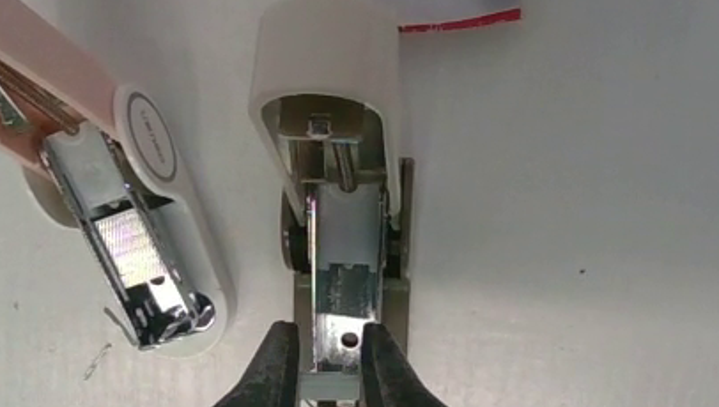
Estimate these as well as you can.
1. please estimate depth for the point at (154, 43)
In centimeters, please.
Approx. 17.8 cm.
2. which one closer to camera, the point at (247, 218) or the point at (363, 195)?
The point at (363, 195).
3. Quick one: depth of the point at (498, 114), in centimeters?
Approx. 17.4 cm.
